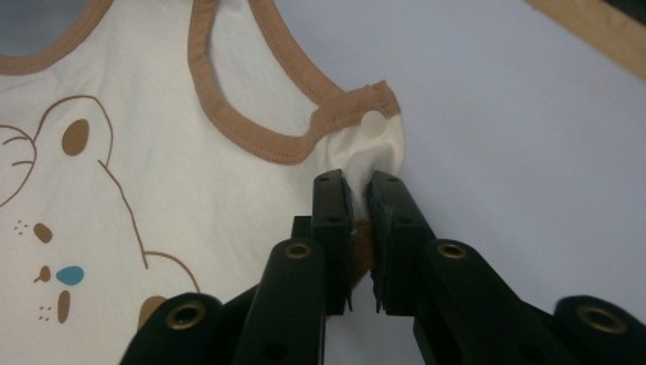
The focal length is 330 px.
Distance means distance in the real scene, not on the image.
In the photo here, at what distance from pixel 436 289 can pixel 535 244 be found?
0.147m

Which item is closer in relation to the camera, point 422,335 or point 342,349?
point 422,335

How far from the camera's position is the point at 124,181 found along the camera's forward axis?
16.6 cm

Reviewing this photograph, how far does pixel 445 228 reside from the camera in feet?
0.595

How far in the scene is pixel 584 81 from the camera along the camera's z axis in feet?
0.768

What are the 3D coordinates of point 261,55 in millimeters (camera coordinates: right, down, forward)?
(-28, -58, 151)

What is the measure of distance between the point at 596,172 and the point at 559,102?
0.055 metres

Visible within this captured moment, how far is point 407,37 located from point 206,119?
0.176 meters

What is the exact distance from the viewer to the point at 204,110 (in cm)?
15.5

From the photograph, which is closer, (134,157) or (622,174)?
(134,157)

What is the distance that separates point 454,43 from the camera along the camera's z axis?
0.826ft

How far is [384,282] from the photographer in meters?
0.079

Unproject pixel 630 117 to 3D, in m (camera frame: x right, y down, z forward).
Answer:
(0.205, -0.043, 0.219)

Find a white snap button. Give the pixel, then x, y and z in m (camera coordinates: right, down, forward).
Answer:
[372, 120], at (0.017, -0.020, 0.110)

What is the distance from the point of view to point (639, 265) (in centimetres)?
17.4

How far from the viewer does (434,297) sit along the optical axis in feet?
0.210

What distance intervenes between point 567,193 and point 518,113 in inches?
2.41

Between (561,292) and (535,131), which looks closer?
(561,292)
